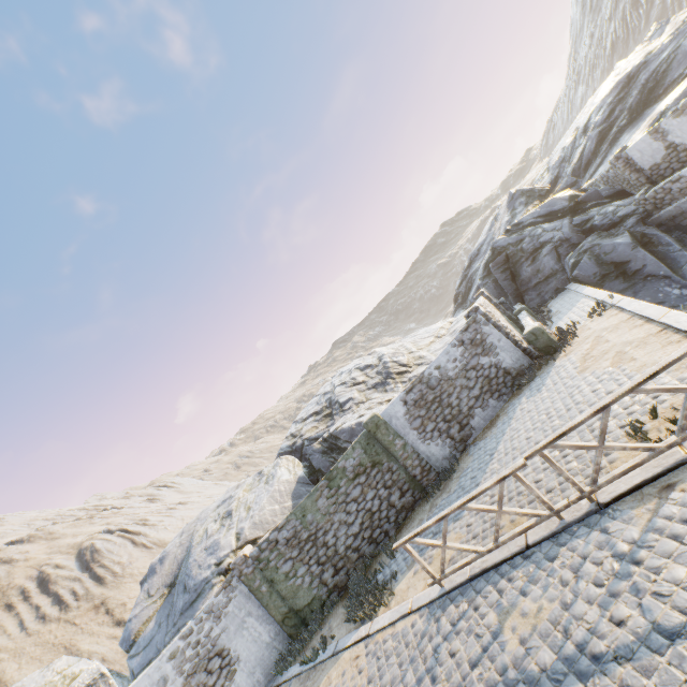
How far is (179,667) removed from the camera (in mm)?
10141

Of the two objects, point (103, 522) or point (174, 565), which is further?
point (103, 522)

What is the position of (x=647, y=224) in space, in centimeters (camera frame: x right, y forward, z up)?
(1423, 1606, 555)

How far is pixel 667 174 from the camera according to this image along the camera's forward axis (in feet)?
49.7

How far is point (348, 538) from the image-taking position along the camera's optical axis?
1150 centimetres

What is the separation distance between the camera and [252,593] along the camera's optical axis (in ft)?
36.4

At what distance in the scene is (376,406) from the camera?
52.8 ft

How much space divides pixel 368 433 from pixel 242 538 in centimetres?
635

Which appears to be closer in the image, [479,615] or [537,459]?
[479,615]

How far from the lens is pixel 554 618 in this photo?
4.70 meters

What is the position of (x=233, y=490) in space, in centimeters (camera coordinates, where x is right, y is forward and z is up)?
(-580, 1811, -772)

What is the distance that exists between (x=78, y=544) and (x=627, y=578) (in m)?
48.5

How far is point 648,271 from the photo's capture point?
612 inches

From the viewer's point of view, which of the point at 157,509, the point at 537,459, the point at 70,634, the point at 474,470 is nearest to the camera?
the point at 537,459

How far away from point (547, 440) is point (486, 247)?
25707mm

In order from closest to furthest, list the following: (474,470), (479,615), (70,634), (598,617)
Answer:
(598,617) → (479,615) → (474,470) → (70,634)

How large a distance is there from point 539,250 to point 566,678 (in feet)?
64.8

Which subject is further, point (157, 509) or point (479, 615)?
point (157, 509)

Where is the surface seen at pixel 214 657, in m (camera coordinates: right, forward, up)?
(-3.91, 10.38, -9.48)

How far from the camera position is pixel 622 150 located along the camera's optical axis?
52.5 ft

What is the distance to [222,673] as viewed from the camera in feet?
33.7

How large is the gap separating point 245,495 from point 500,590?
1272 cm

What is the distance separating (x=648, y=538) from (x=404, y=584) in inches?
230
